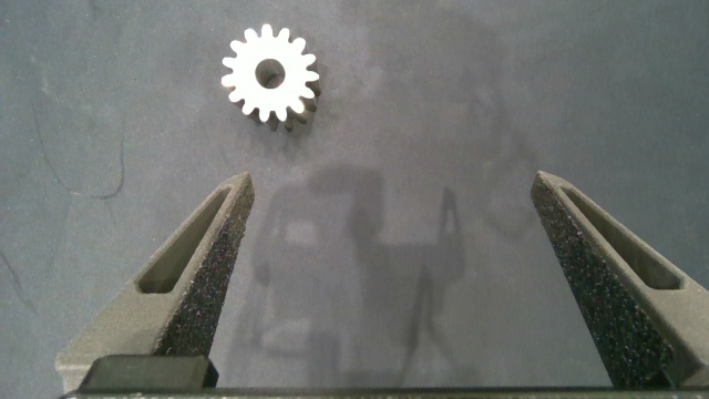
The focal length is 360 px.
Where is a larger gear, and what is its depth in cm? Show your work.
Position in the image: (269, 78)
Edge pixels: (224, 65), (317, 83)
Size in the image = √((317 − 224)² + (83 − 65)²) = 95 px
Real size ≈ 5.0 cm
Distance = focal length × real size ÷ size in the image = 360 × 5.0 ÷ 95 = 18.9 cm
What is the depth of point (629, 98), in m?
0.238
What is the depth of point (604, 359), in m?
0.087
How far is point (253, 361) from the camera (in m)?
0.228
